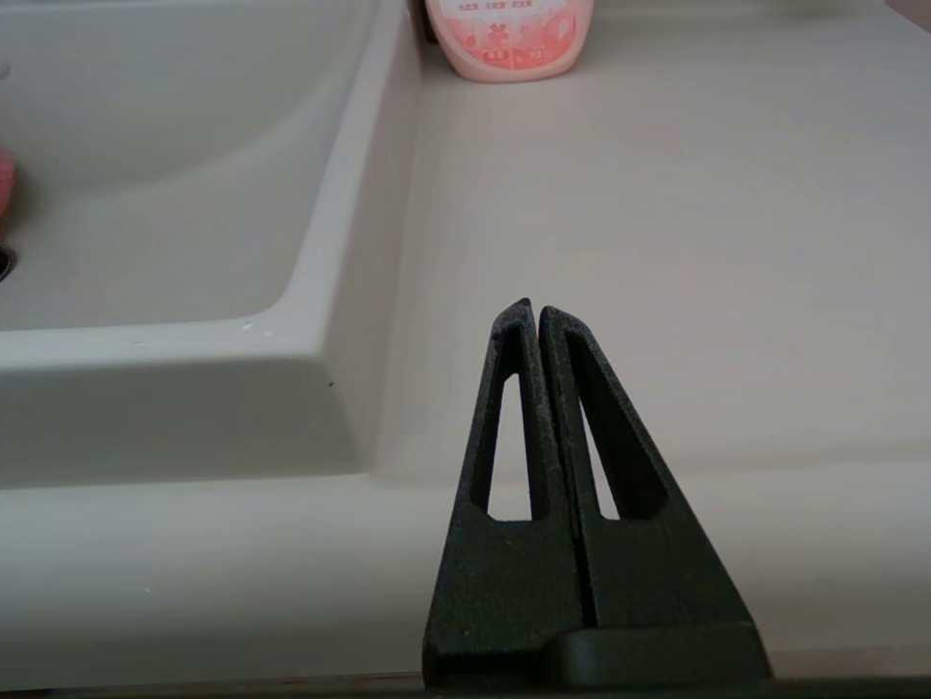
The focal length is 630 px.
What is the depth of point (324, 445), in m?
0.19
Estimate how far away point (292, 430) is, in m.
0.19
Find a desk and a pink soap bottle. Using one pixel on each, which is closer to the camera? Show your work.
Desk: at (746, 244), depth ≈ 28.5 cm
Pink soap bottle: at (508, 34), depth ≈ 38.5 cm
Depths: 28.5 < 38.5
Answer: desk
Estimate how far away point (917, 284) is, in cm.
26.2
